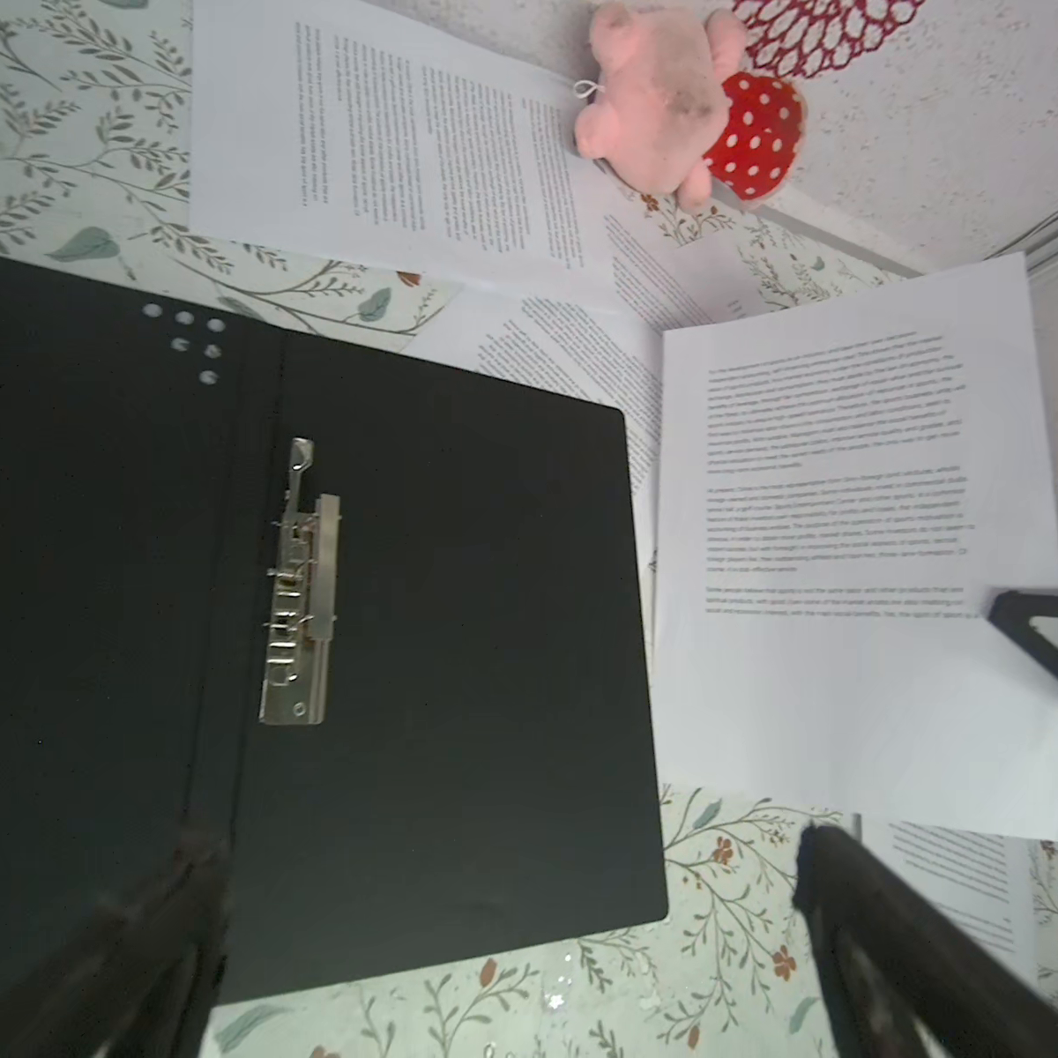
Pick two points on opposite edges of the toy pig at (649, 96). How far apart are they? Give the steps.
True size ~ 10.3 cm
Endpoints: (598, 84), (727, 115)
Size in the image = sqrt((727 - 598)**2 + (115 - 84)**2) = 133 px
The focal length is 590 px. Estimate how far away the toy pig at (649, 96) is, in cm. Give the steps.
Depth = focal length * true size / size in the image = 590 * 10.3 / 133 = 45.7 cm
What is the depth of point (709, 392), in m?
0.429
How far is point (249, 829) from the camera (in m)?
0.266
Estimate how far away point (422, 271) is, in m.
0.394
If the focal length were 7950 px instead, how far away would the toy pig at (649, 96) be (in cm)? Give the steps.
Depth = focal length * true size / size in the image = 7950 * 10.3 / 133 = 615.7 cm
